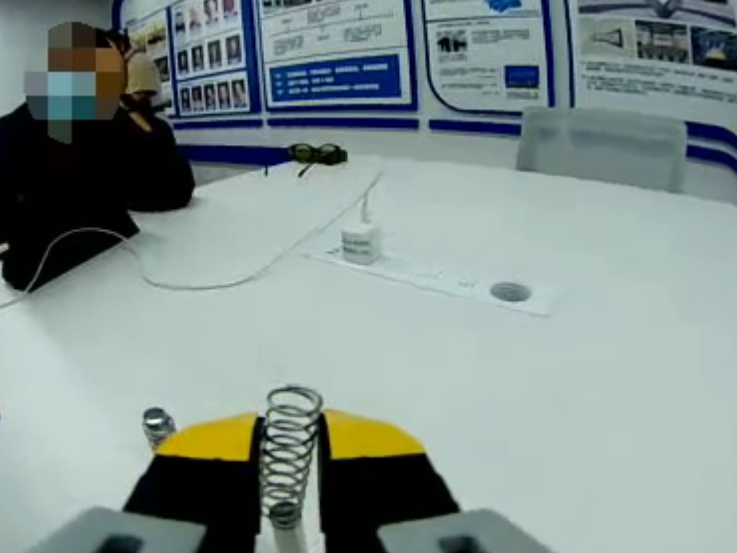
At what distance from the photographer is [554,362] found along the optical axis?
297 millimetres

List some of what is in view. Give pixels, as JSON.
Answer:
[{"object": "upright spring", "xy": [286, 446]}, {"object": "seated person", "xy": [54, 172]}]

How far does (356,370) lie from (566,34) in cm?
197.6

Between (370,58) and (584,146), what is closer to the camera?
(584,146)

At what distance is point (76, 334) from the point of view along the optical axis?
319mm

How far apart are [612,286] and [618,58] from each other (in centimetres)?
172.2

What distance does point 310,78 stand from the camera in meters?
2.476

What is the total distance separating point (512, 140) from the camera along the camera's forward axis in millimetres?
1978

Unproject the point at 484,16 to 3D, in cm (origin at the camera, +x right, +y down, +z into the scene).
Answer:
(63.6, -124.7, 175.1)

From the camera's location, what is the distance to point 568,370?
0.941 ft

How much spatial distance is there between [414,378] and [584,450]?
13.1 cm

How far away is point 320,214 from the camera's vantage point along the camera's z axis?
641 millimetres

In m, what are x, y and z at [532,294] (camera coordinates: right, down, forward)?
(0.162, 0.021, 0.394)

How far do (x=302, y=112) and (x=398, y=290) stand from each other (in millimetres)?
2524

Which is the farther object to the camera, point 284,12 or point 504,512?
point 284,12

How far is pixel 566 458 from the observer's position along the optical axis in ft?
0.699

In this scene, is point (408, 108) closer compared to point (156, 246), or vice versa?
point (156, 246)

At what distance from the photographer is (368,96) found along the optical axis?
2.323m
